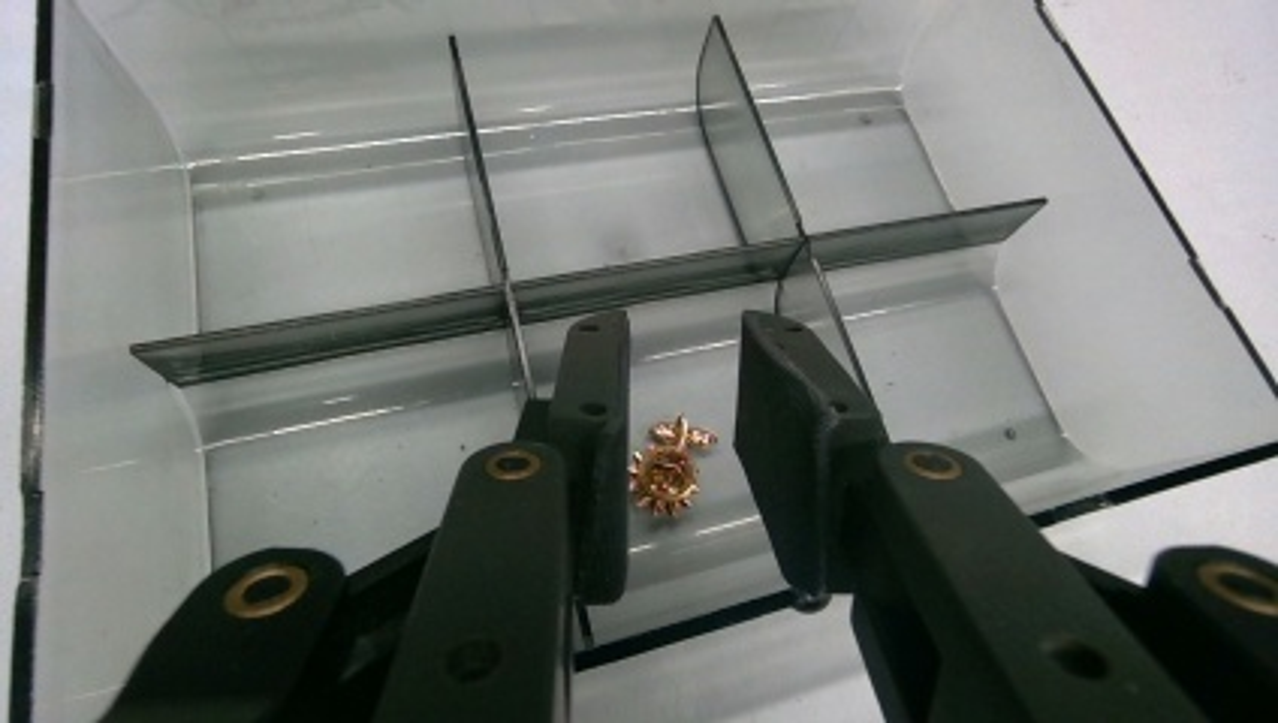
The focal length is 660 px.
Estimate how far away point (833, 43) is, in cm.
17.5
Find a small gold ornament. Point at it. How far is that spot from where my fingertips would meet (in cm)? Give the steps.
Where the fingertips would meet: pixel (694, 405), depth ≈ 11.4 cm
Small gold ornament: pixel (664, 486), depth ≈ 13.1 cm
Ahead = object depth - fingertip depth = 13.1 - 11.4 = 1.7 cm
Right of the fingertips ≈ -0.5 cm
Down from the fingertips ≈ 1.7 cm
Total distance = √(ahead² + right² + down²) = √(1.7² + (-0.5)² + 1.7²) = 2.5 cm
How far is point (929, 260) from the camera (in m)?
0.163
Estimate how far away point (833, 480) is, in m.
0.078
